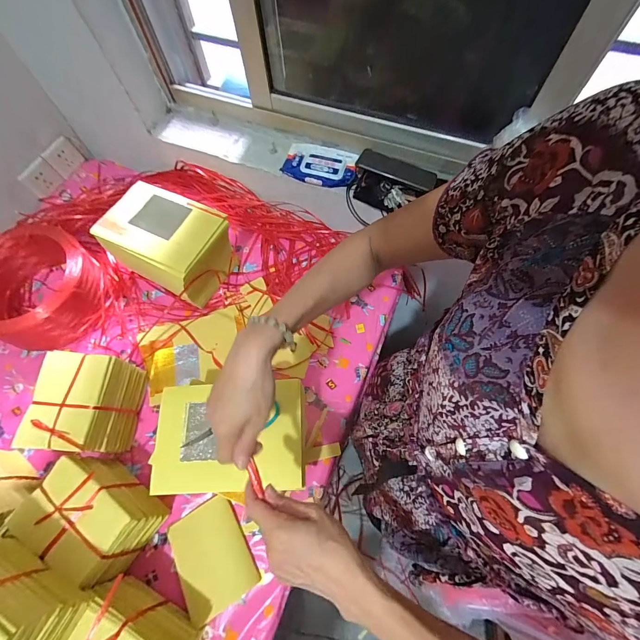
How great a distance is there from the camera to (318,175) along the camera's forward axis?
71.4 centimetres

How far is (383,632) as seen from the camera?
0.280 m

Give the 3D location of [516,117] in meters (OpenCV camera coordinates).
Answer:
(0.308, -0.317, 0.505)

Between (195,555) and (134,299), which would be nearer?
(195,555)

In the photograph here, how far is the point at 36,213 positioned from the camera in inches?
34.67

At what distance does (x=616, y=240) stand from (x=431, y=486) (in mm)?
254

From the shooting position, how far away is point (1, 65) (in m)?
0.772

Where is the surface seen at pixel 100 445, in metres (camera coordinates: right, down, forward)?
(-0.388, 0.222, 0.570)

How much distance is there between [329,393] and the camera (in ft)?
2.219

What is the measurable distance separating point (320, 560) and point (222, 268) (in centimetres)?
62.4

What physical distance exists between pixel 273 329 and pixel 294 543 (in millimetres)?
203

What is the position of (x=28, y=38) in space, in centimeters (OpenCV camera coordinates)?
(-64.4, -62.3, 71.2)

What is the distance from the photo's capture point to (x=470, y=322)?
250 mm

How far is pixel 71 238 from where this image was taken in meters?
0.724

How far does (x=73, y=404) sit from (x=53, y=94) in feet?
2.739

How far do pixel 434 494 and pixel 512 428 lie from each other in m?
0.135

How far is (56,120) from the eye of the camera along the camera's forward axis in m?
0.890

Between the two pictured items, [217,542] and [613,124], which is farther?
[217,542]

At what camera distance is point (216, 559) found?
0.558 metres

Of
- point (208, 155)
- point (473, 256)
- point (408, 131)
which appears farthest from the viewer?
point (208, 155)

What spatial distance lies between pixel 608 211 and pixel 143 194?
30.77 inches

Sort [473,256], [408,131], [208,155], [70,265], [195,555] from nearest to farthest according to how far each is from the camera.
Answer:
[473,256] < [195,555] < [408,131] < [70,265] < [208,155]

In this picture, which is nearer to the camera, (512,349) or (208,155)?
(512,349)
